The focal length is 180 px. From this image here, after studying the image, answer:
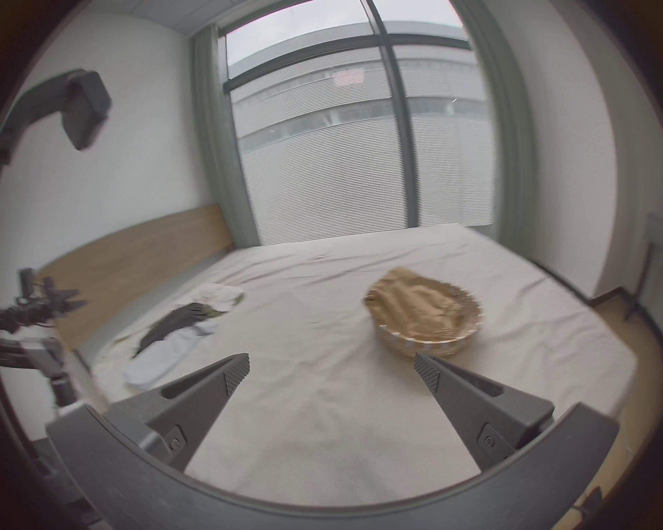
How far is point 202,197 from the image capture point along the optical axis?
1.325 meters

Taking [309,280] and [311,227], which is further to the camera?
[311,227]

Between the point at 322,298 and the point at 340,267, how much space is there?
23.8 cm

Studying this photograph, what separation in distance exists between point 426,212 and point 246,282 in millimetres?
1339

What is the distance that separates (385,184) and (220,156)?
1.397 m

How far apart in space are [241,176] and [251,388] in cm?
160.1

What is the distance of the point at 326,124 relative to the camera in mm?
1191

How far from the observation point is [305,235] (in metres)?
1.562

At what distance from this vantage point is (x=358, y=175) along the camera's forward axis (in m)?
1.318

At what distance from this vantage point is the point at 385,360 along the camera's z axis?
0.348 m

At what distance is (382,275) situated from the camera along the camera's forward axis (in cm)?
70.1

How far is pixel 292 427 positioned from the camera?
249mm

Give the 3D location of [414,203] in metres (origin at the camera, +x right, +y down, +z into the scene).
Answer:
(0.636, -0.473, 1.235)

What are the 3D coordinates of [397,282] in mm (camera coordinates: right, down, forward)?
(184, 44, 470)

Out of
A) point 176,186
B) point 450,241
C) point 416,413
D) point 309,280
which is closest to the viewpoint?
point 416,413

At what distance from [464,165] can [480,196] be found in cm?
27.5

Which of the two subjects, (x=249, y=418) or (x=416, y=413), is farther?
(x=249, y=418)

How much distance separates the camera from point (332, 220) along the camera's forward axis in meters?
1.480

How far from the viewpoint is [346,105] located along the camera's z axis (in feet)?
3.623

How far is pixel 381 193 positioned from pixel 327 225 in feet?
1.715

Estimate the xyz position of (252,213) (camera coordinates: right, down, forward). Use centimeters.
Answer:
(-72.0, -48.2, 153.9)

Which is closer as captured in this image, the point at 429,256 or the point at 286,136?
the point at 429,256

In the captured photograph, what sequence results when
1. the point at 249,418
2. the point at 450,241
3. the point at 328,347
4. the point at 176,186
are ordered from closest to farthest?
the point at 249,418 < the point at 328,347 < the point at 450,241 < the point at 176,186
